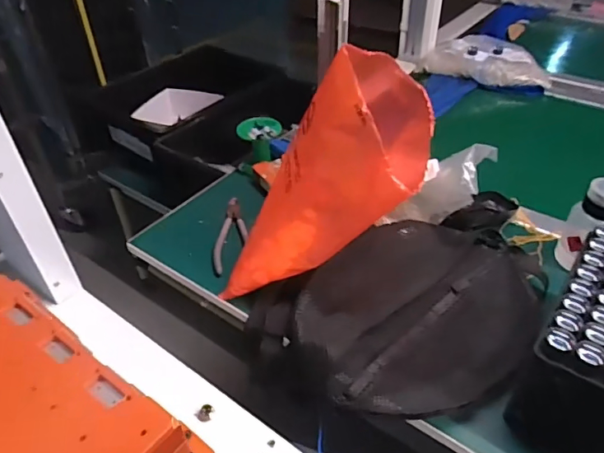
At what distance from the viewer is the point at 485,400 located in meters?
0.485

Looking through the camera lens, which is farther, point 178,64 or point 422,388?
point 178,64

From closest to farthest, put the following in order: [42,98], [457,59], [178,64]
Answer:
1. [457,59]
2. [178,64]
3. [42,98]

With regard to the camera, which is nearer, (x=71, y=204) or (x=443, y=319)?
(x=443, y=319)

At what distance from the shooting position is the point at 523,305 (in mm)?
553

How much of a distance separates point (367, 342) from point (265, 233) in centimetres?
17.3

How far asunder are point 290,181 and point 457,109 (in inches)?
27.17

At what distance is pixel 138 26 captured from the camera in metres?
1.640

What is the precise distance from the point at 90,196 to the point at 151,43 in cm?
62.3

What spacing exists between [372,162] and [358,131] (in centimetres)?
3.7

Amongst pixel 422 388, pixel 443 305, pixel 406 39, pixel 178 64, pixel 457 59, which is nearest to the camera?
pixel 422 388

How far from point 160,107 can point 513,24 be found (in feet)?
3.296

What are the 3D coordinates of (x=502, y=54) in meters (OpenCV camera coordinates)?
(0.430, -0.369, 1.057)

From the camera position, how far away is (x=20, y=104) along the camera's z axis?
1.652 meters

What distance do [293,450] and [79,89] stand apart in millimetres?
1594

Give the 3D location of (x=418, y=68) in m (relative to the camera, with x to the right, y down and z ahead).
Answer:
(0.254, -0.344, 1.074)

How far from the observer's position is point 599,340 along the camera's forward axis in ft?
1.305

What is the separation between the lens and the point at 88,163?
5.928 feet

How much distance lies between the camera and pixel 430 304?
0.545 m

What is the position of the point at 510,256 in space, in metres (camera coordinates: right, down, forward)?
(0.249, 0.036, 0.586)

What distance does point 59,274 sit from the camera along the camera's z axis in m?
0.610

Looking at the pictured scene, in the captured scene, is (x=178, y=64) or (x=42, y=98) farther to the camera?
(x=42, y=98)

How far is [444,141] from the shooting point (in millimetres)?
1143
